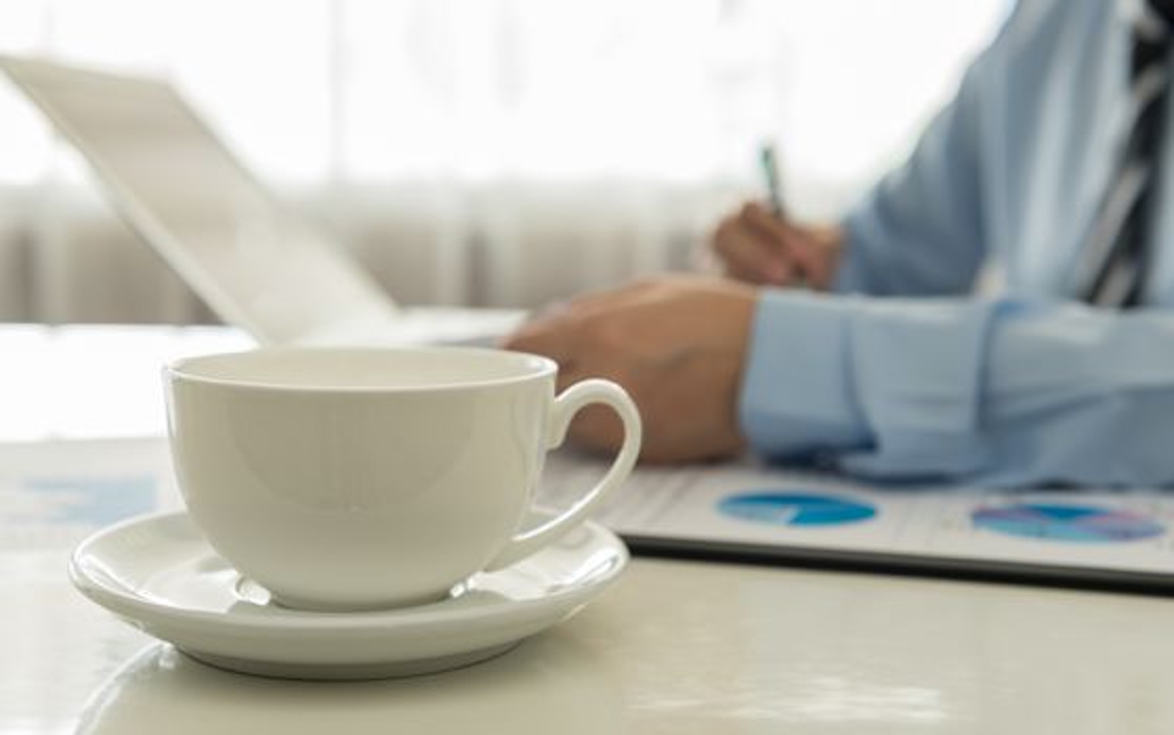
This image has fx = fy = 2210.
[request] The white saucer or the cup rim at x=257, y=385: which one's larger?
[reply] The white saucer.
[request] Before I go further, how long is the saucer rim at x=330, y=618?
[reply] 14.7 centimeters.
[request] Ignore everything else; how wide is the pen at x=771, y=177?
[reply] 0.9 centimeters.
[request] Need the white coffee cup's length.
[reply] 12.7 centimeters.
